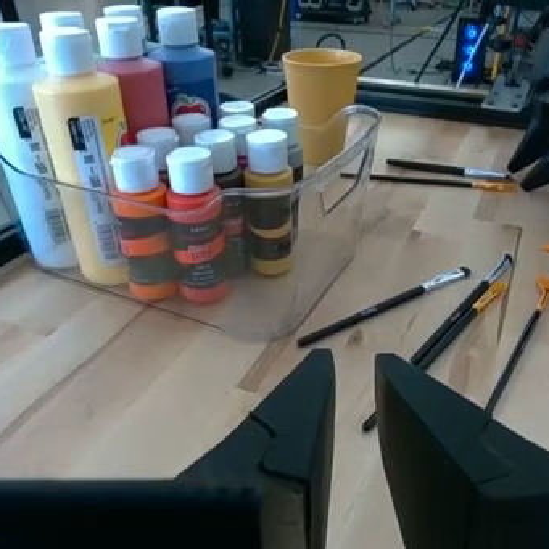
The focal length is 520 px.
Taking depth into account, the orange bottle seen at (153, 271) and the pink paint bottle seen at (136, 70) are 13 centimetres apart.
Tip to tip, the orange bottle seen at (153, 271) measures about 10 centimetres.
The camera sees the yellow bottle seen at (79, 105) at a depth of 31 centimetres.
